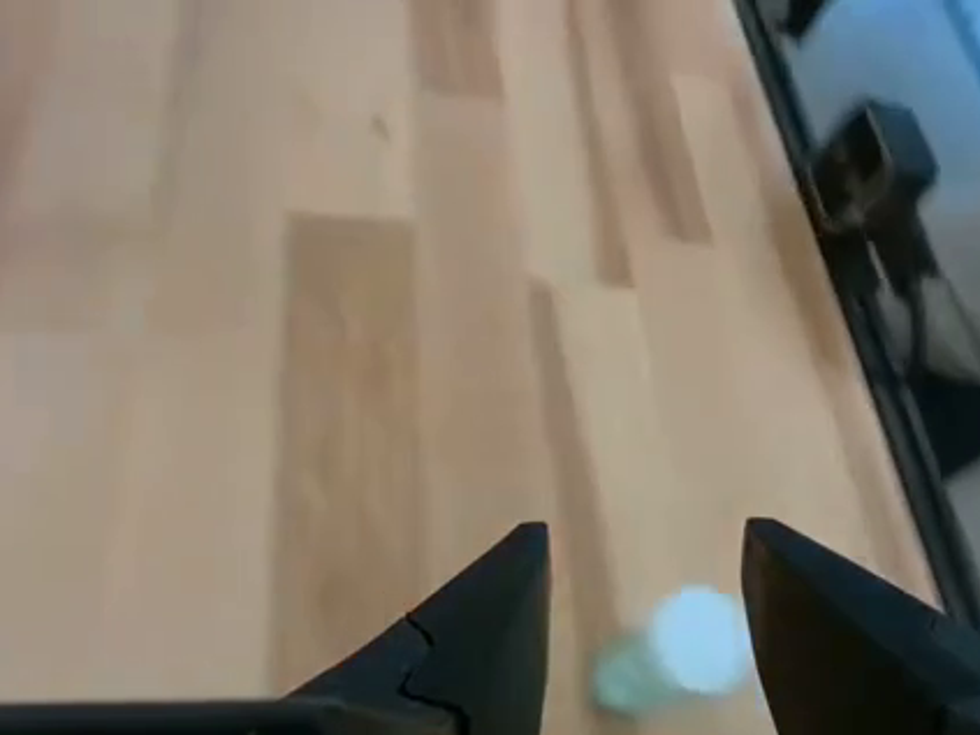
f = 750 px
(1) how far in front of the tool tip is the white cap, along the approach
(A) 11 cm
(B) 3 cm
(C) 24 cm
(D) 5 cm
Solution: D
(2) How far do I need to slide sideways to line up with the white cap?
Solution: right by 2 cm
